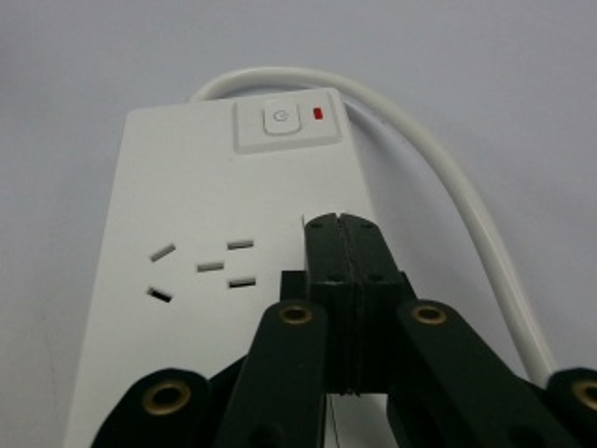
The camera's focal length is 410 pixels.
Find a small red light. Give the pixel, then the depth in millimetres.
(319,114), 148mm
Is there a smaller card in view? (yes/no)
No
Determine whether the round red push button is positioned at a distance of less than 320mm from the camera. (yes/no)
I can't see the round red push button here.
